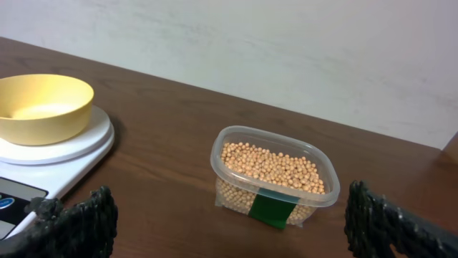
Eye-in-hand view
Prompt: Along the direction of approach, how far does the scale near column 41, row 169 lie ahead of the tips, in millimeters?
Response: 151 millimeters.

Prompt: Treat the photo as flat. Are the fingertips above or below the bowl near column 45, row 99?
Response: Below.

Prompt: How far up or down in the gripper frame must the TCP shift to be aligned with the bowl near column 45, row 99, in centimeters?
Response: 2.8 centimeters down.

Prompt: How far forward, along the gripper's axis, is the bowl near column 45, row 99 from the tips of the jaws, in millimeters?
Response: 239 millimeters.

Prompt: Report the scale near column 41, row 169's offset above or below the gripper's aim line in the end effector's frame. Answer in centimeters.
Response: 8.5 centimeters down.

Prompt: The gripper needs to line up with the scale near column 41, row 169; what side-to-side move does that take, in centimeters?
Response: 21.8 centimeters to the left.

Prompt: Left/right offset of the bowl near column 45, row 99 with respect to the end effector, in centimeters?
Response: 25.9 centimeters to the left.

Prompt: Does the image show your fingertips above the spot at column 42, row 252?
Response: Yes.

